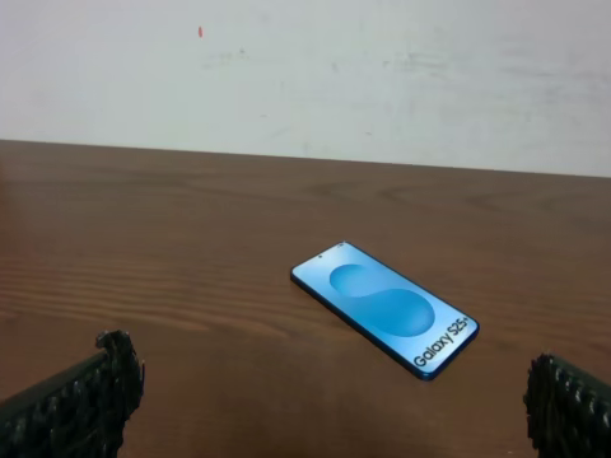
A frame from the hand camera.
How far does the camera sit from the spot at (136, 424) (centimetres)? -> 26.1 cm
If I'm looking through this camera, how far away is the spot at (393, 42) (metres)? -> 0.519 m
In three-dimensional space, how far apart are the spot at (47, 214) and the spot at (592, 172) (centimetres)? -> 71.7 cm
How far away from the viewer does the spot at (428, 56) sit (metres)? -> 0.524 m
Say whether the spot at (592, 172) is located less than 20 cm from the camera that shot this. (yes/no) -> No
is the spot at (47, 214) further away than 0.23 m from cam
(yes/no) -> Yes
